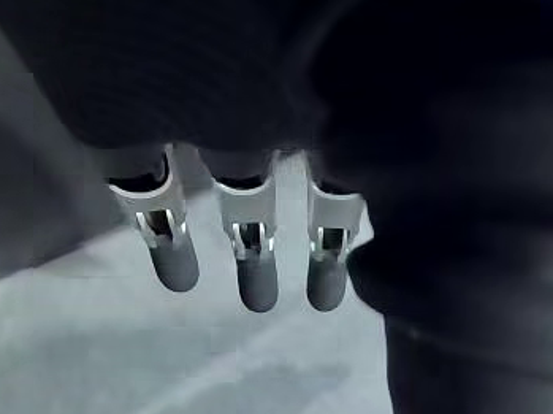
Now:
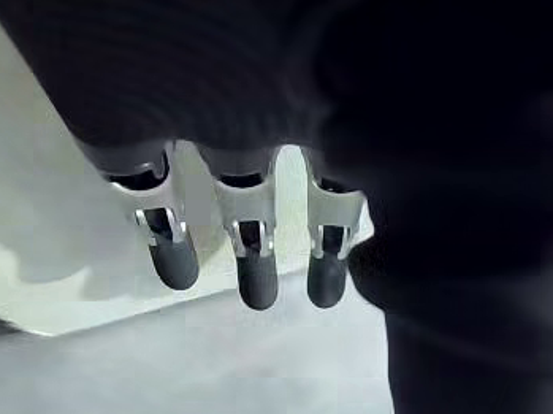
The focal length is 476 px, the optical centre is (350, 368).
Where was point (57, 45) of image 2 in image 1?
on the gripper
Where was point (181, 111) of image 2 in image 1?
on the gripper
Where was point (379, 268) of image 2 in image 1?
on the gripper
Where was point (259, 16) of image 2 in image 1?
on the gripper
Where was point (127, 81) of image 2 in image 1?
on the gripper
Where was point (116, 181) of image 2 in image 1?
on the gripper
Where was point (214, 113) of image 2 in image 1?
on the gripper
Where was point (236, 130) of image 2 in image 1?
on the gripper
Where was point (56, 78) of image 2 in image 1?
on the gripper
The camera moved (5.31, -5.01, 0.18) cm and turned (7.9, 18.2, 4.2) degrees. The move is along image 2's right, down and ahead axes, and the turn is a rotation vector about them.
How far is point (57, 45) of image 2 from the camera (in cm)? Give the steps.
In image 1: it moves with the camera, so can't triangulate
Depth by eye ≈ 6.4 cm
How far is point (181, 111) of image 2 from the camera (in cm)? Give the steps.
In image 1: it moves with the camera, so can't triangulate
Depth by eye ≈ 7.1 cm
